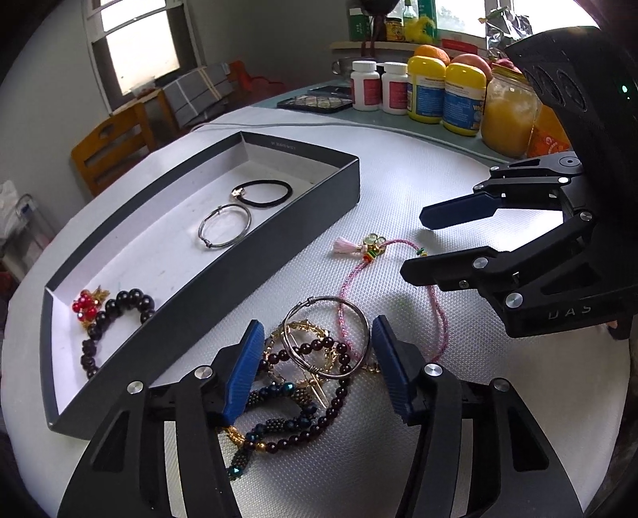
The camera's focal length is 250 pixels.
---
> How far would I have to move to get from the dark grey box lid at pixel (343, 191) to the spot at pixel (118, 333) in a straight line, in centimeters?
20.3 cm
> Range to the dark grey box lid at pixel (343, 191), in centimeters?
16.9 cm
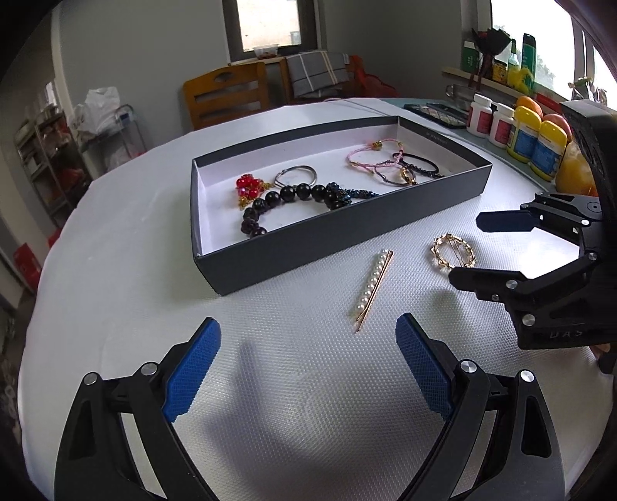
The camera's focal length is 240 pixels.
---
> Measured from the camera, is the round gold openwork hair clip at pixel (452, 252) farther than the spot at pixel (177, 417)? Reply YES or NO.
YES
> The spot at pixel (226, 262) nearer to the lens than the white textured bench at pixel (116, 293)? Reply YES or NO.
YES
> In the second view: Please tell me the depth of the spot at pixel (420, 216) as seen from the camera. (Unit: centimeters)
18.9 cm
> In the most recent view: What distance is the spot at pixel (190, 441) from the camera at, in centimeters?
8.9 cm
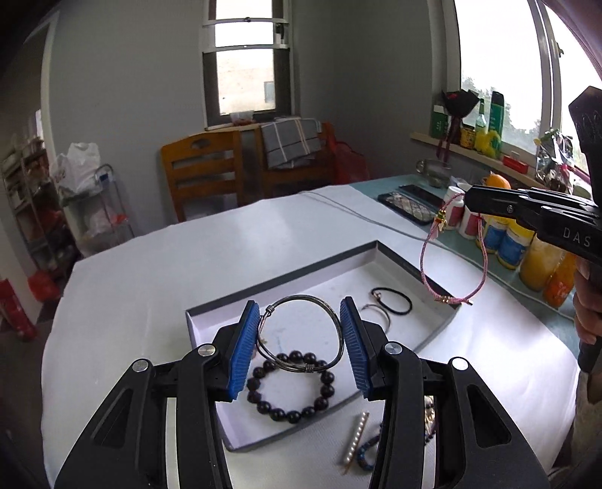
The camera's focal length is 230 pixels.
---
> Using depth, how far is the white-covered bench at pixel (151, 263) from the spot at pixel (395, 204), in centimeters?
55.7 cm
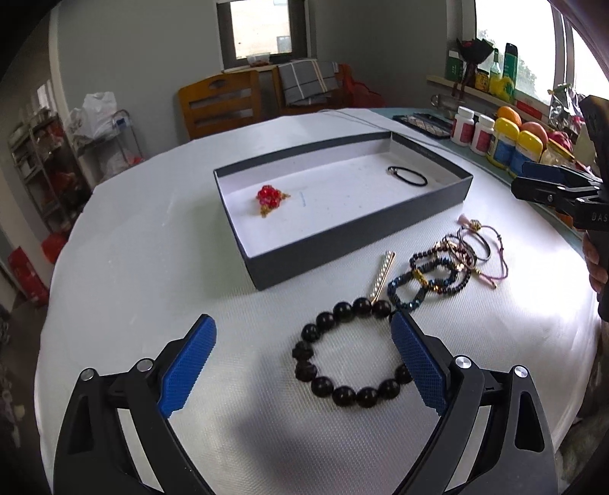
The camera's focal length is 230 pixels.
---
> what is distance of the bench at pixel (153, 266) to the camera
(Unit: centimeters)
21.5 cm
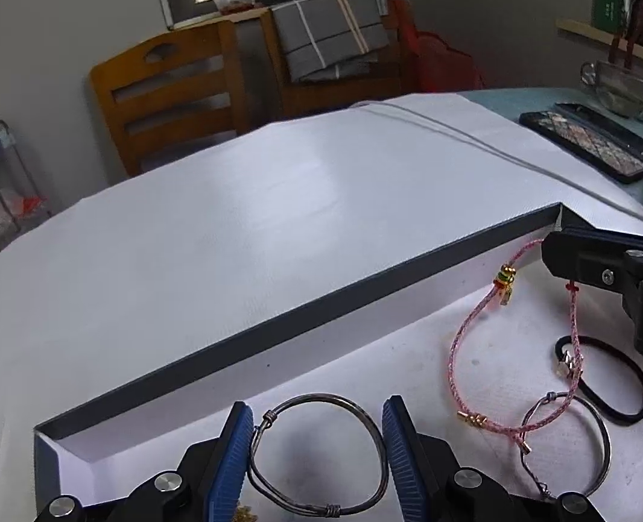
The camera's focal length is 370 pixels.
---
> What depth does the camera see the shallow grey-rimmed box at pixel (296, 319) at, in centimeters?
14.5 cm
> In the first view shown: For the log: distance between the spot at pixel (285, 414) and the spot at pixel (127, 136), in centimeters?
122.5 cm
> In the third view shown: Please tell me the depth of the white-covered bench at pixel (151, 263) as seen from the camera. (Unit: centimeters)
37.7 cm
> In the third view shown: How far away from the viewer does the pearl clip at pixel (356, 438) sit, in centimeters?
15.4 cm
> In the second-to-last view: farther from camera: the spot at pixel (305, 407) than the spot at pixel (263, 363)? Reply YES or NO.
NO
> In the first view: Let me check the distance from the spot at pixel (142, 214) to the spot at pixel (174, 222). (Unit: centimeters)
4.3 cm
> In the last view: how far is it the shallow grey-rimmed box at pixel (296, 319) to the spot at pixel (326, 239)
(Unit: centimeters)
10.6 cm
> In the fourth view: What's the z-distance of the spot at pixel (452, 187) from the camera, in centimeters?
22.4 cm
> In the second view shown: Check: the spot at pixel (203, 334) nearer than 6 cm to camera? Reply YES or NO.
NO
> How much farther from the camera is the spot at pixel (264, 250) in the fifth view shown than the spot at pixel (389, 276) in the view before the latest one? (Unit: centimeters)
4.9 cm
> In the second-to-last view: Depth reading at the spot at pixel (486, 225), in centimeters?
23.0 cm
